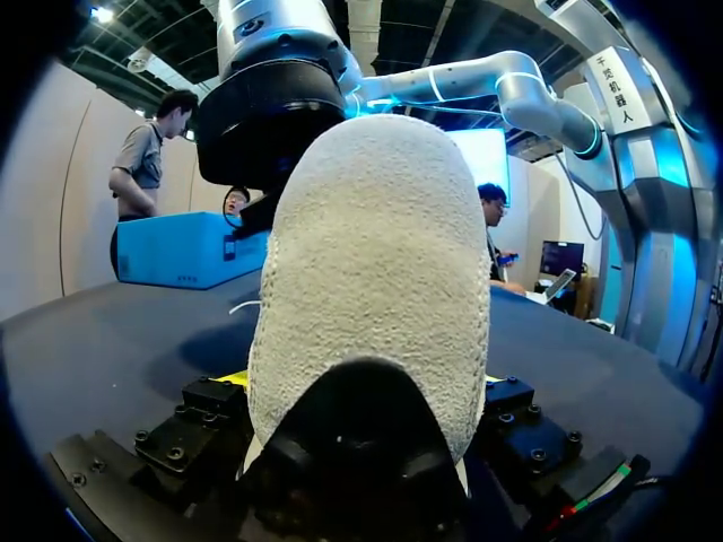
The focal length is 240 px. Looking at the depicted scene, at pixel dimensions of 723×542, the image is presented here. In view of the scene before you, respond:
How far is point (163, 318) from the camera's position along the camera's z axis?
0.716ft

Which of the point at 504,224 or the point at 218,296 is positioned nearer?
the point at 218,296

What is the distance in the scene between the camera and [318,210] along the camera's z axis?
60 millimetres

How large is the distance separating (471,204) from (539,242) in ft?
9.407

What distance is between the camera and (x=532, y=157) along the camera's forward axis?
3.410 m

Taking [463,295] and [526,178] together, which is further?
[526,178]

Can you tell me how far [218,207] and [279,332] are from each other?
109.92 inches

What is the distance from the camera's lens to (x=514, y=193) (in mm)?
1979

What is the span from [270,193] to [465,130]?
203.2cm

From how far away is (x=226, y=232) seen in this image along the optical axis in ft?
1.428

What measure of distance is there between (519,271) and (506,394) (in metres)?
2.641

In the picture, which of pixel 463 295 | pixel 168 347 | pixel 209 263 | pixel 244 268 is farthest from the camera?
pixel 244 268

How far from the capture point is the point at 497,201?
1277mm

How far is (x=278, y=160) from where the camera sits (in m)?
0.097

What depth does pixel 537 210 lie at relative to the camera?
6.705 ft

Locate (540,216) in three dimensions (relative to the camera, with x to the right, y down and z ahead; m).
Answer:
(2.037, -0.676, 2.060)

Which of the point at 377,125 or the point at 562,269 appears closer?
the point at 377,125

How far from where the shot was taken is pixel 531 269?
213.7cm

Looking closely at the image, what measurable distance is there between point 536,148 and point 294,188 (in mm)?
5356

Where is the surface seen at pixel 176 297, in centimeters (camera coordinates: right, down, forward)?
(-30.0, 3.5, 30.9)

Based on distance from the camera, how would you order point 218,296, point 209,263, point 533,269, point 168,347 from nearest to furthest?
point 168,347 < point 218,296 < point 209,263 < point 533,269

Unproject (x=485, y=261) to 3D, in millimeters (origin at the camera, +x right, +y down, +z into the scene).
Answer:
(35, -4, 61)

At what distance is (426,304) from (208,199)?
109.66 inches
